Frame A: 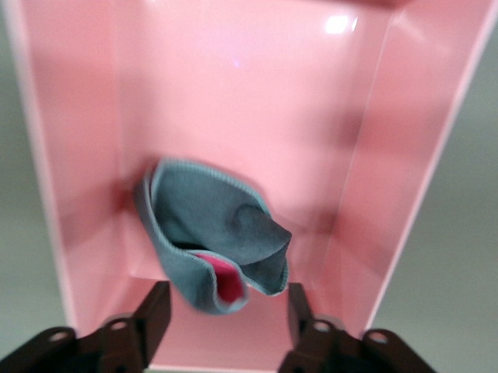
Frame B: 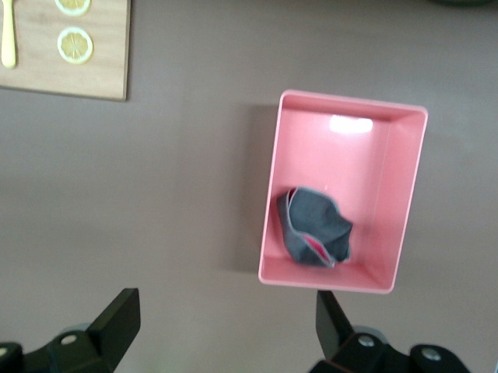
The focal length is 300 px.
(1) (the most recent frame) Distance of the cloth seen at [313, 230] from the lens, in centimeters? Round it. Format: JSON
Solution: {"estimate_cm": 60}
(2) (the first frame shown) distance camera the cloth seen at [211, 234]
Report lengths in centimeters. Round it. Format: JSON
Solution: {"estimate_cm": 29}
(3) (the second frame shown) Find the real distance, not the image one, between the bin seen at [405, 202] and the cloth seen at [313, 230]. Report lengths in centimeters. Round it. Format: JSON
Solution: {"estimate_cm": 17}
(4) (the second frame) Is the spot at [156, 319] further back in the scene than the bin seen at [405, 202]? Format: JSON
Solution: {"estimate": true}
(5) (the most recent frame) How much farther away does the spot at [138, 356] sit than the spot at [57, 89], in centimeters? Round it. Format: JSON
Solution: {"estimate_cm": 10}
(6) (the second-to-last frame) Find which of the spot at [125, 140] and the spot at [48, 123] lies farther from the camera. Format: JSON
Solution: {"estimate": "spot at [125, 140]"}
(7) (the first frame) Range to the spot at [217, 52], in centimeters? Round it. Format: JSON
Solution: {"estimate_cm": 25}
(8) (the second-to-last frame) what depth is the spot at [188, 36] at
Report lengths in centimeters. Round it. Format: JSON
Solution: {"estimate_cm": 24}
